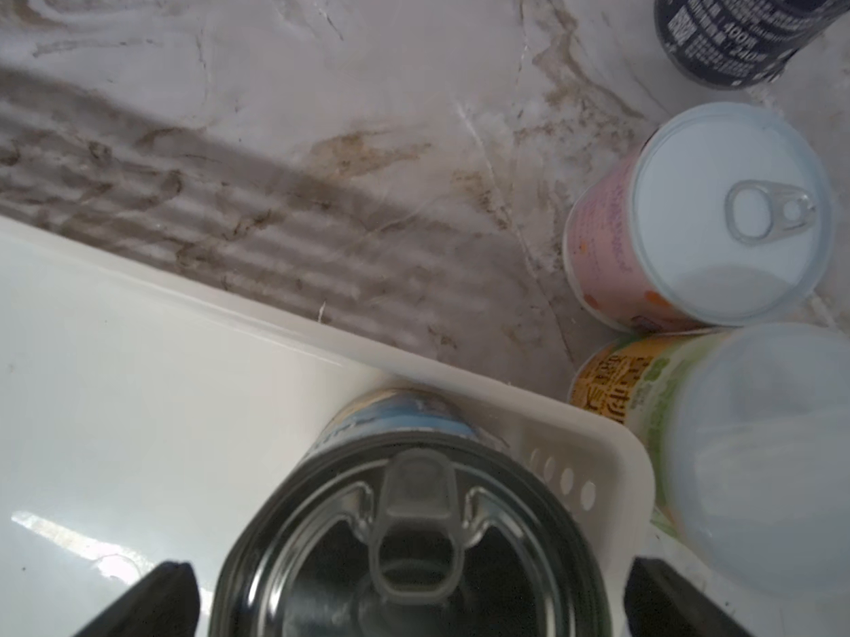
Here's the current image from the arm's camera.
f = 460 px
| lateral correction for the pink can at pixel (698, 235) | Right. |
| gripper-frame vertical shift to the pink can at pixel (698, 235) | 4.1 cm up. |
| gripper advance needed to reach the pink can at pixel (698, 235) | 9.5 cm. |
